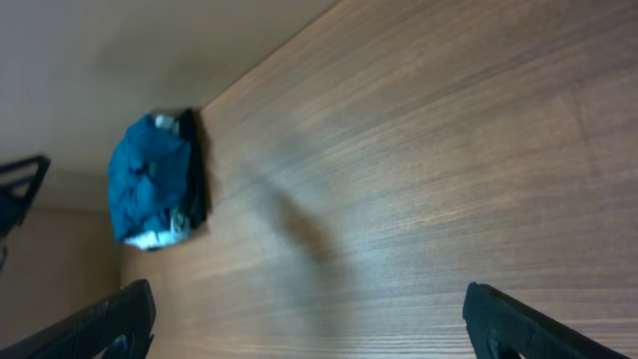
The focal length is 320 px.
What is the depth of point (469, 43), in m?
0.397
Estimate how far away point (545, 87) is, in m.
0.343
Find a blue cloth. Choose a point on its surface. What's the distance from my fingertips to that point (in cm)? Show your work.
Where the fingertips would meet: pixel (315, 297), depth ≈ 9.5 cm
Blue cloth: pixel (152, 155), depth ≈ 65.9 cm
Forward = object depth − fingertip depth = 65.9 − 9.5 = 56.4 cm
Right of the fingertips ≈ -33.5 cm
Down from the fingertips ≈ -8.4 cm
Distance = √(forward² + right² + down²) = √(56.4² + (-33.5)² + (-8.4)²) = 66.1 cm
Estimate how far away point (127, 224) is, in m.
0.706
